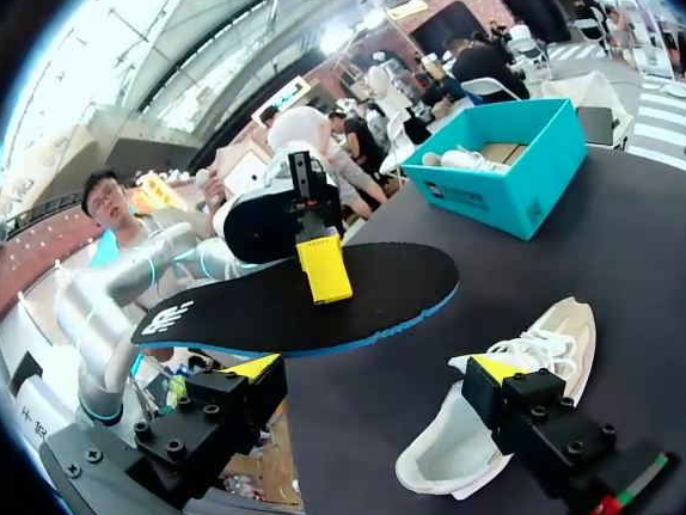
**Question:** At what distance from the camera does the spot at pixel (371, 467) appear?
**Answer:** 0.293 metres.

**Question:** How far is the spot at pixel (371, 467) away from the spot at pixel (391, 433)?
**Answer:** 0.071 metres.

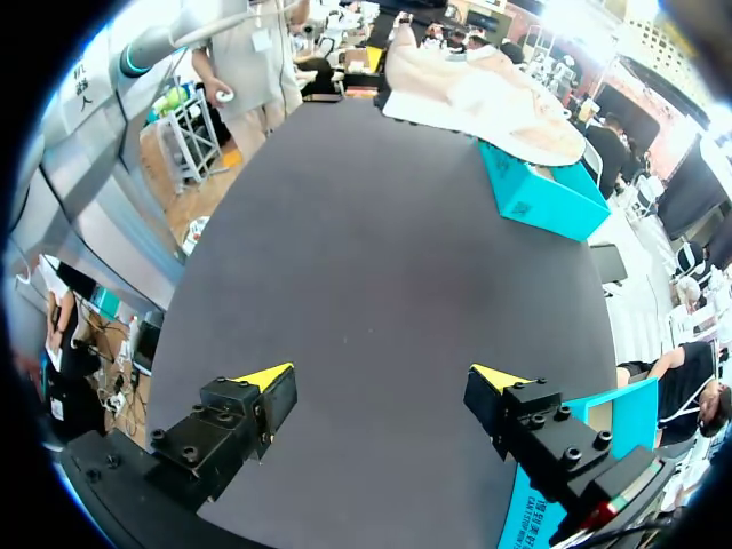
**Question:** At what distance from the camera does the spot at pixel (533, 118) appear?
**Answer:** 0.181 metres.

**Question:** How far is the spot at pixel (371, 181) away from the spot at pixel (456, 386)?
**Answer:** 0.436 metres.

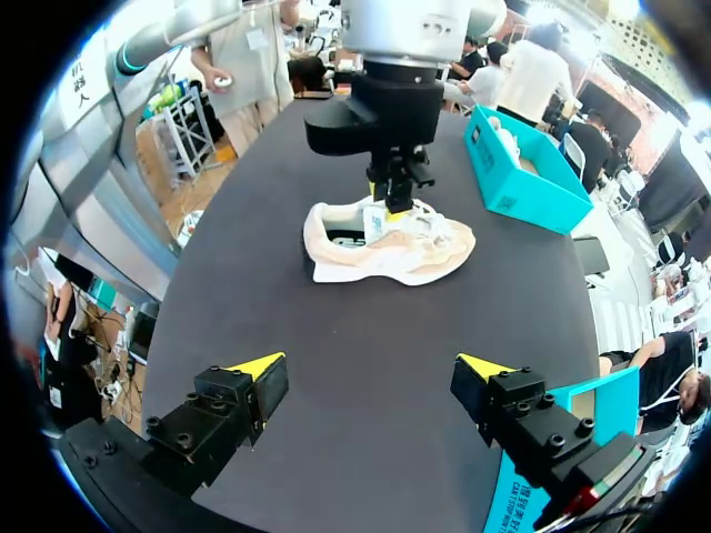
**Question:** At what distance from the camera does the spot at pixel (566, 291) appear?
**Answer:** 0.415 metres.

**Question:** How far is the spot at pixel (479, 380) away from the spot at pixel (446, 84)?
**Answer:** 2.548 metres.

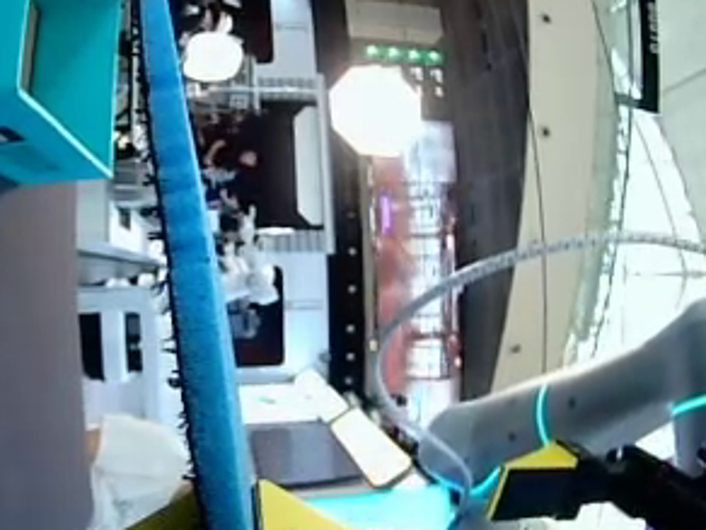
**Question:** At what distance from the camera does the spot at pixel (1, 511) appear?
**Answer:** 0.465 metres.

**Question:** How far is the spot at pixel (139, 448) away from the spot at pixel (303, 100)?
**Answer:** 6.160 metres.

